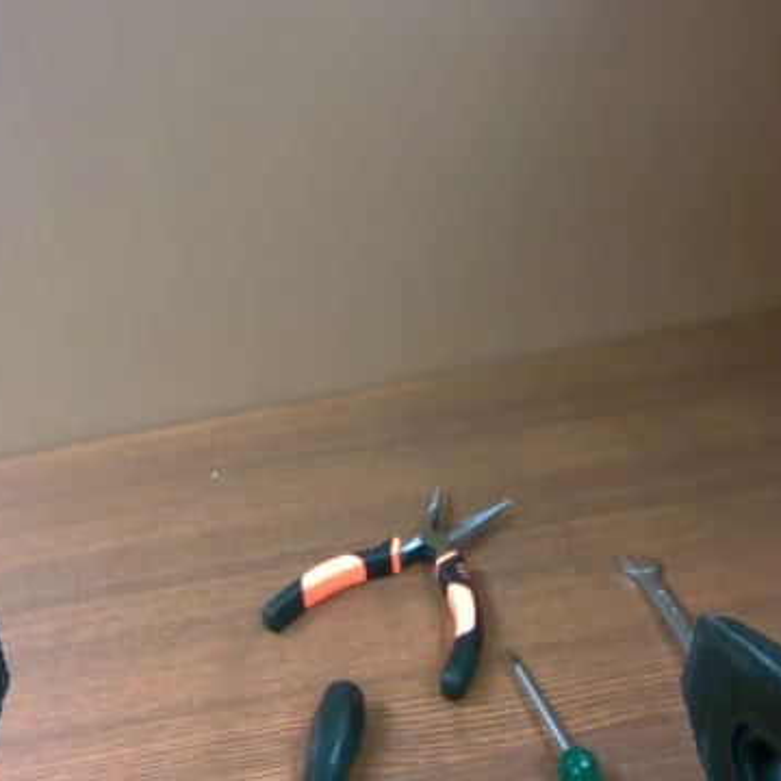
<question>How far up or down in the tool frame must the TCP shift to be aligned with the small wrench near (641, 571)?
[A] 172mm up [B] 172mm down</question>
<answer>B</answer>
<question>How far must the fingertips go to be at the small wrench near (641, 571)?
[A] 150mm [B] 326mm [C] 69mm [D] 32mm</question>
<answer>B</answer>
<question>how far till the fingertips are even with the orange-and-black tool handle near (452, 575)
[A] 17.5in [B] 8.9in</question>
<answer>B</answer>
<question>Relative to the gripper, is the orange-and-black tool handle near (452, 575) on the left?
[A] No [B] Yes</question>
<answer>A</answer>
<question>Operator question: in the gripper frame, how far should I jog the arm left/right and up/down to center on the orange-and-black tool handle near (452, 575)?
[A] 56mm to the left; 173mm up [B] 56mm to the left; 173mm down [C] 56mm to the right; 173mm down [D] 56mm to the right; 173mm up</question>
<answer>C</answer>
